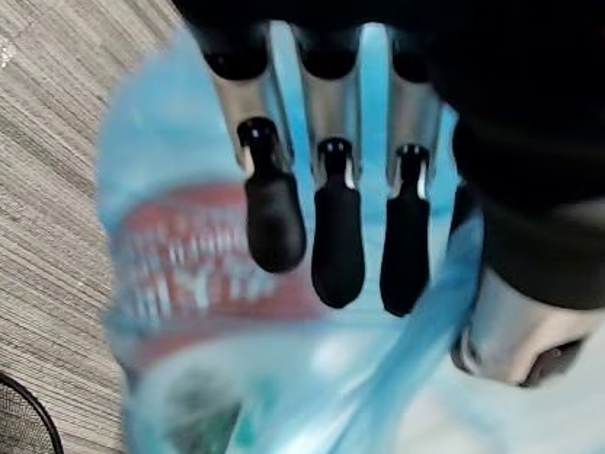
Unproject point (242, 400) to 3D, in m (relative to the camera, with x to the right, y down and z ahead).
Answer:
(-0.024, 0.070, 0.180)

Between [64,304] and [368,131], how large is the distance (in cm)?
75.3

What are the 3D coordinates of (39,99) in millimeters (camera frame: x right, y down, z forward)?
(-442, -215, 878)

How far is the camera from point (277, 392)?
177mm

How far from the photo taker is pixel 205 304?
0.220m

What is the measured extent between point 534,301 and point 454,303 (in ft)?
0.086

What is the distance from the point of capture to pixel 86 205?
2.889 feet

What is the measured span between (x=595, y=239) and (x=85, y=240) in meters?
0.898

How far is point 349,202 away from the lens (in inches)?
4.74

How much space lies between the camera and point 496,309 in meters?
0.078

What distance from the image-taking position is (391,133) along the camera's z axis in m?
0.115

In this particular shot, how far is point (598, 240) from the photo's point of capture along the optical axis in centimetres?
5.4

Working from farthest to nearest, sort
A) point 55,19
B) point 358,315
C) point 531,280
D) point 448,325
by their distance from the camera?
point 55,19 → point 358,315 → point 448,325 → point 531,280

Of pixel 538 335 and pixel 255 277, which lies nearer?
pixel 538 335

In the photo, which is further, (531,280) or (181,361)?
(181,361)

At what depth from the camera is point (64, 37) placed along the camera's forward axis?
38.38 inches

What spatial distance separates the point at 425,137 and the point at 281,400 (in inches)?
4.69

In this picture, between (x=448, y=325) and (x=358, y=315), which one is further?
(x=358, y=315)

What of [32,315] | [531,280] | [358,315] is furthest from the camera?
[32,315]

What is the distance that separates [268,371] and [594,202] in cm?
15.5

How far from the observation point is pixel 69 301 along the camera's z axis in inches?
31.04

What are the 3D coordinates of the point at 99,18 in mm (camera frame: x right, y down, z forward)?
(-418, -439, 1074)

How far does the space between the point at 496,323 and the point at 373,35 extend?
4.18 inches
